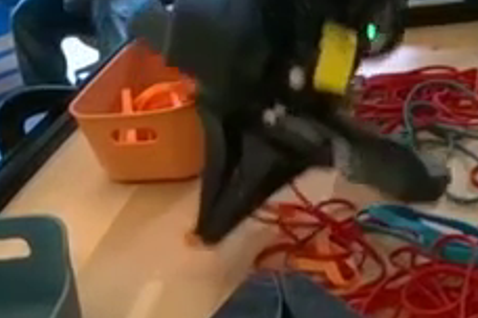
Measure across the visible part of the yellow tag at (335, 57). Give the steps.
Physical size ≈ 2.9 cm
Edges: (329, 93), (341, 27)
Size in the image = √((341 − 329)² + (93 − 27)²) = 67 px
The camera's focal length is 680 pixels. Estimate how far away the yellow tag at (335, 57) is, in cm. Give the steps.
Depth = focal length × physical size / size in the image = 680 × 2.9 / 67 = 29.4 cm
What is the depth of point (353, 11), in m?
0.295
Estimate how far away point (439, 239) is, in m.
0.338
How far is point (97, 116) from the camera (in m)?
0.463
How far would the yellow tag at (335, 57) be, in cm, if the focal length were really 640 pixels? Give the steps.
Depth = focal length × physical size / size in the image = 640 × 2.9 / 67 = 27.7 cm
